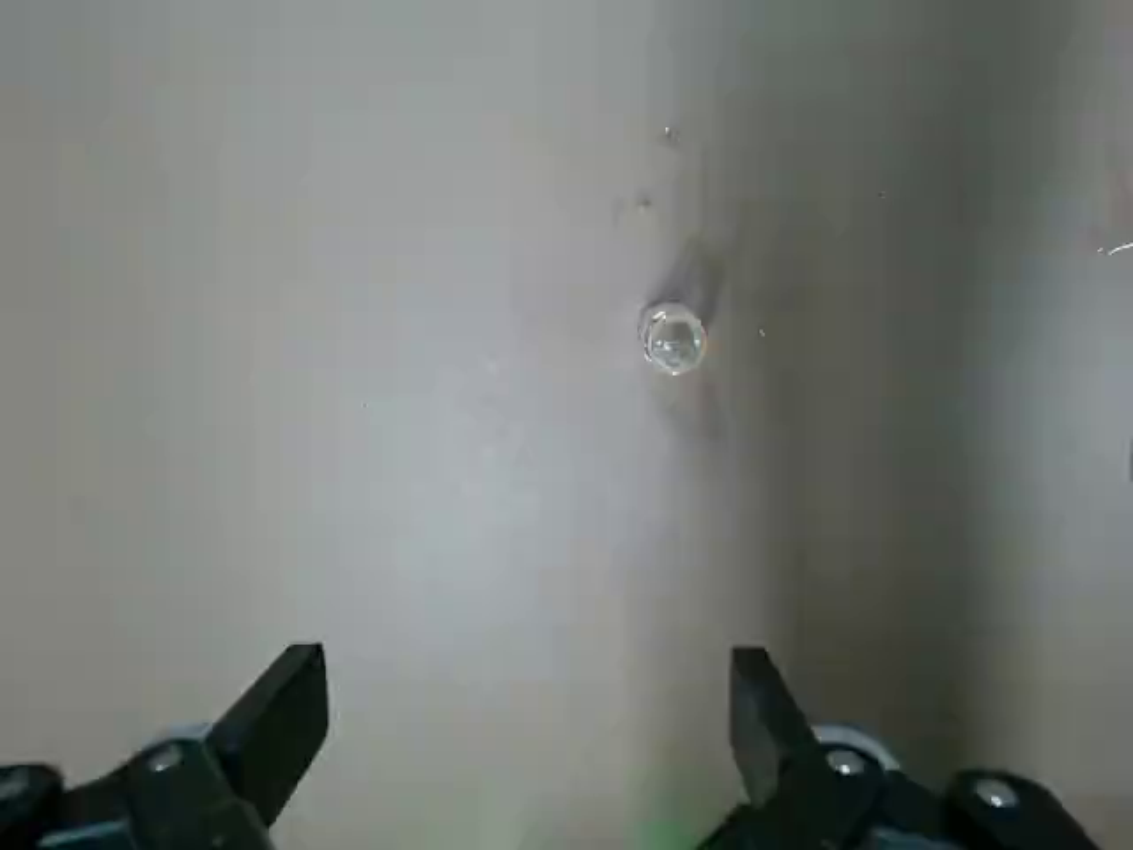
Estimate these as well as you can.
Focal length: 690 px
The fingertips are 0.45 metres off the work surface.
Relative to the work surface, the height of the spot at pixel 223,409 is 0.00 metres.
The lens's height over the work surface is 0.60 metres.
